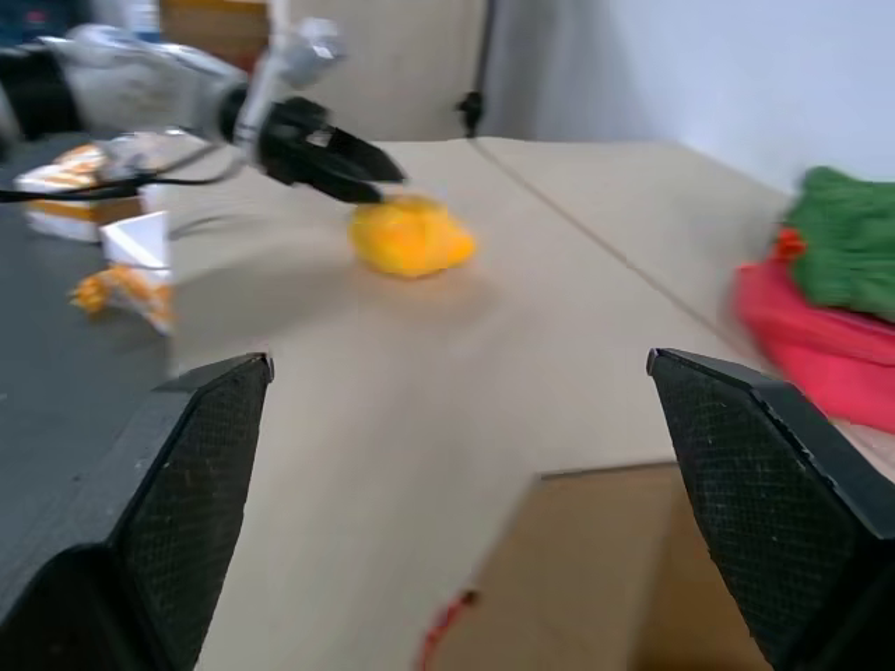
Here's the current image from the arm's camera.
Vertical direction in the photo, the pink bag seen at x=836, y=355 to the yellow plush toy: up.
If the robot picked up the yellow plush toy, it would carry it to the pink bag seen at x=836, y=355 by moving it to the right in the frame.
